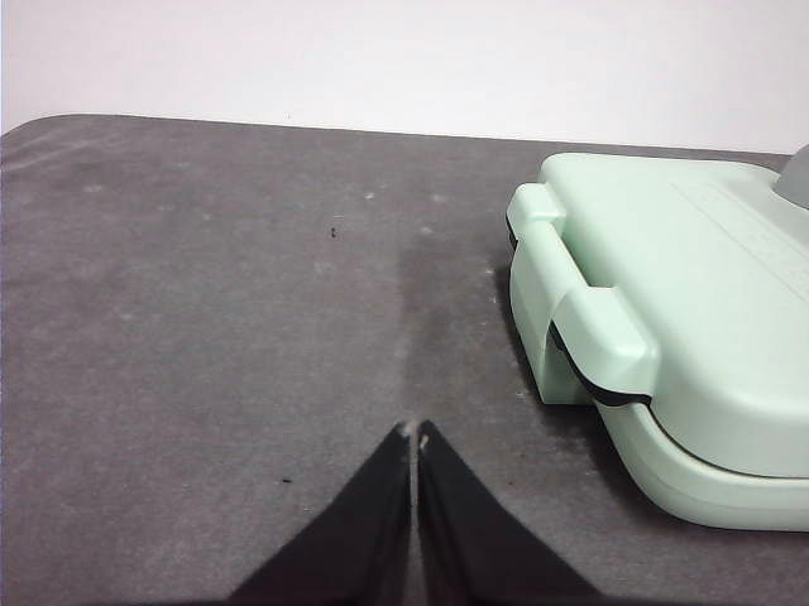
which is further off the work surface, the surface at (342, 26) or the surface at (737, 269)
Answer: The surface at (342, 26)
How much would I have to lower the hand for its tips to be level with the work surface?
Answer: 0.115 m
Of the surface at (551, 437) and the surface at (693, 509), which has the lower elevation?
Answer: The surface at (551, 437)
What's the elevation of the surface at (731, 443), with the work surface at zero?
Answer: 0.067 m
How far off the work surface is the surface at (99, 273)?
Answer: 0.000 m
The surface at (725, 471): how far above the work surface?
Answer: 0.053 m
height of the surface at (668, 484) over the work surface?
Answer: 0.039 m
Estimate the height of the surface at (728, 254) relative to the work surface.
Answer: 0.088 m
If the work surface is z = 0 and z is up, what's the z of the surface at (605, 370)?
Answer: 0.067 m
